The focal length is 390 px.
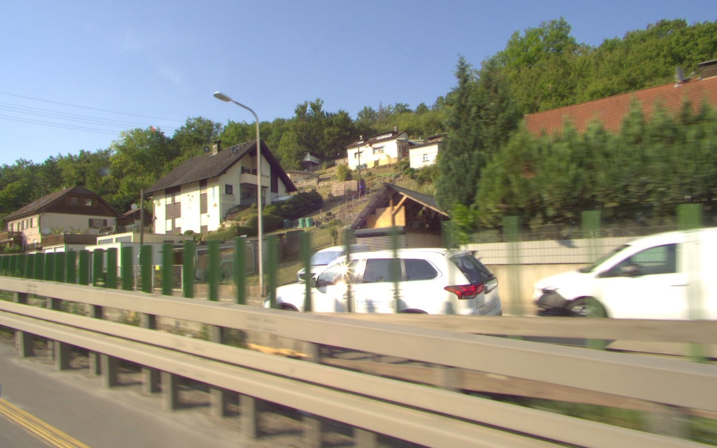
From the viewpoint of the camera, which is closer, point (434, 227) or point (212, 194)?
point (434, 227)

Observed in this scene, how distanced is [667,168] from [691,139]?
2.54 ft

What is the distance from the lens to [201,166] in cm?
4555

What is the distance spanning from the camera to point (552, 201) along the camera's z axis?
1019 centimetres

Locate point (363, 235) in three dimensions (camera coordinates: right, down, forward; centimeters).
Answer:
(24, 59, 2093)

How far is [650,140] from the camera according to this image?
918cm

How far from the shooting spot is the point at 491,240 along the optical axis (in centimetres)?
1168

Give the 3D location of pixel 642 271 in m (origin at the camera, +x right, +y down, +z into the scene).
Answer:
(4.97, 0.80, 6.99)

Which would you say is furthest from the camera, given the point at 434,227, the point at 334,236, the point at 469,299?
the point at 334,236

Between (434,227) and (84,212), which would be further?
(84,212)

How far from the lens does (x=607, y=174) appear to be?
954 centimetres

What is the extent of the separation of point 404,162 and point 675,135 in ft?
161

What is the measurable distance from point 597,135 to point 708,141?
2.11 metres

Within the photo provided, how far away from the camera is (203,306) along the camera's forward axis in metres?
13.4

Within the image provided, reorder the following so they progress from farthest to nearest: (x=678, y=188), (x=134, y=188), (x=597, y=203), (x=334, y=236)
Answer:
1. (x=134, y=188)
2. (x=334, y=236)
3. (x=597, y=203)
4. (x=678, y=188)

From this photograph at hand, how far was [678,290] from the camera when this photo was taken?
6.80 meters

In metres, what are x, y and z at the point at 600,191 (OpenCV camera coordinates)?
(5.81, -0.76, 9.61)

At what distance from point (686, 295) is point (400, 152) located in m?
57.4

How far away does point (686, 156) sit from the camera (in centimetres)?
869

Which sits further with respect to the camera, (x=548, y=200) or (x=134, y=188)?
(x=134, y=188)

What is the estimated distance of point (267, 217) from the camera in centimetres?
3863

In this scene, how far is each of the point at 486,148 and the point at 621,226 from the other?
280 inches

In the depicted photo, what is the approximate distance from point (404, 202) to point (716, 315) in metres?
17.1
